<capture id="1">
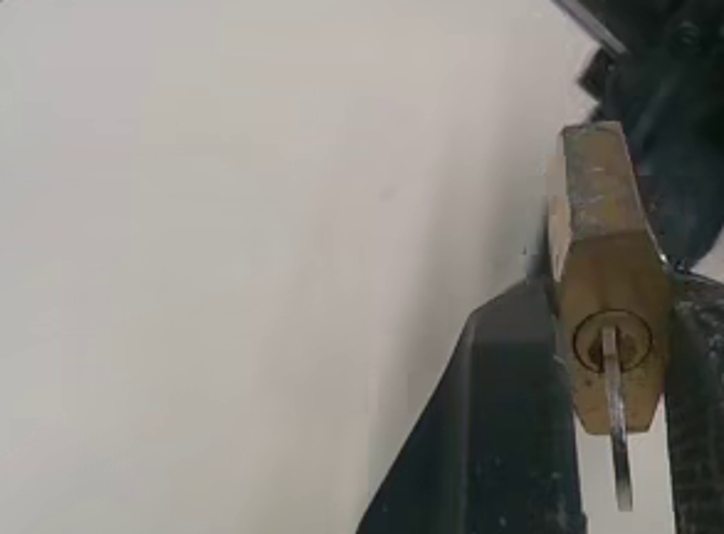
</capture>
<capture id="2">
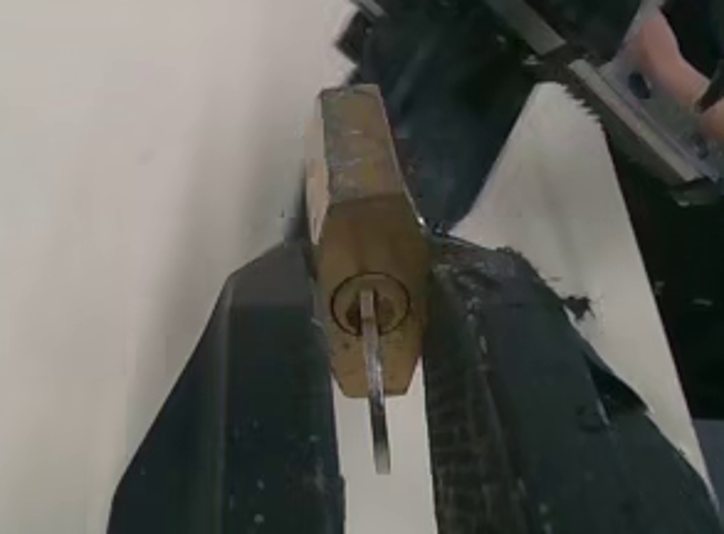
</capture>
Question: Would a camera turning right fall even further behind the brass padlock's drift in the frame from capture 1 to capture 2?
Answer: Yes.

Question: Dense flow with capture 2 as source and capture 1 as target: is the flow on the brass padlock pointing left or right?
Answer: Right.

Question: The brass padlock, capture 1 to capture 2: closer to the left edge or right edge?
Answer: Left edge.

